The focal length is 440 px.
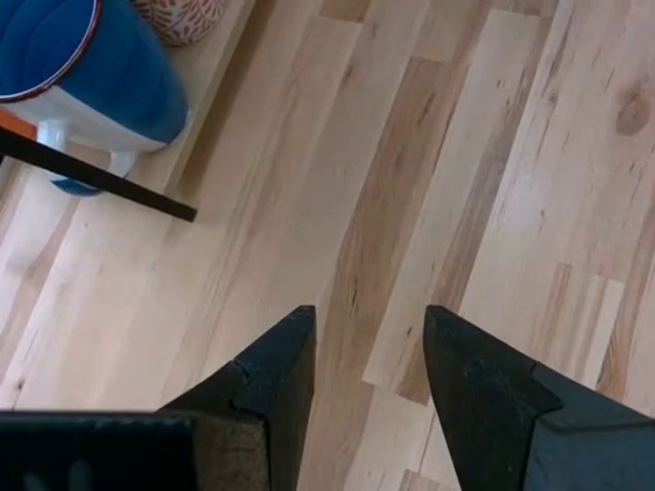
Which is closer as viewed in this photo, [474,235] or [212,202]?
[474,235]

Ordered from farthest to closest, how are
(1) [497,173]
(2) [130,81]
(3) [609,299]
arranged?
(1) [497,173] → (3) [609,299] → (2) [130,81]

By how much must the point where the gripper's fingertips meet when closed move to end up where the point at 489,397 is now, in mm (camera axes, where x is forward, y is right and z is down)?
(-37, 14, 5)

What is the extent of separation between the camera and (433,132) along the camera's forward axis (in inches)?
12.18

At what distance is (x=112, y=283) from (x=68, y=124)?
0.153m

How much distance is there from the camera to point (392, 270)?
297 mm

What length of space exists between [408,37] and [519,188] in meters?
0.141

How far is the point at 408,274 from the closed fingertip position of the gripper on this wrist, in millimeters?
190

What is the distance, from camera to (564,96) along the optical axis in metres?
0.293

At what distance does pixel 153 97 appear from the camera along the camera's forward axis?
0.849ft

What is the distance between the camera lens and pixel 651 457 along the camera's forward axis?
41 mm

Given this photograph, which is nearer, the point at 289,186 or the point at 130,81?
the point at 130,81

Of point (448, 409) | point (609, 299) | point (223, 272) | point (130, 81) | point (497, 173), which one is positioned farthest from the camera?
point (223, 272)

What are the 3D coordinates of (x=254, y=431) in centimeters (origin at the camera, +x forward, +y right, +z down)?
(5.2, -0.9, 2.2)

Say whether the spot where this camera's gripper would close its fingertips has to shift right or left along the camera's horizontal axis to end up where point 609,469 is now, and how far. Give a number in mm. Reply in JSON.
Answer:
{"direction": "right", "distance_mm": 18}

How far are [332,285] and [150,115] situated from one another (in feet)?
0.512

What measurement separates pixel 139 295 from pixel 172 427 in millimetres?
331

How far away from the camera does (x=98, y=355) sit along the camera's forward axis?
1.105ft

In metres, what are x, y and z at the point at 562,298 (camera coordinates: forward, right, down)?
(0.269, 0.146, 0.033)

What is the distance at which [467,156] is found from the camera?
0.301 metres

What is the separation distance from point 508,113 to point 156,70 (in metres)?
0.227

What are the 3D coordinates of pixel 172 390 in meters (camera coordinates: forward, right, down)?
(0.317, -0.111, 0.104)

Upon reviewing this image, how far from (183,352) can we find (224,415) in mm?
283

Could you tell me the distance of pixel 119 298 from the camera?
0.343 m

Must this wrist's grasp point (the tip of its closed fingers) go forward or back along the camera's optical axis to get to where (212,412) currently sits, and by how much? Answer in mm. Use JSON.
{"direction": "back", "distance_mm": 51}

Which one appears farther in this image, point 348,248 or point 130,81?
point 348,248

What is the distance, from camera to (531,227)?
0.281 m
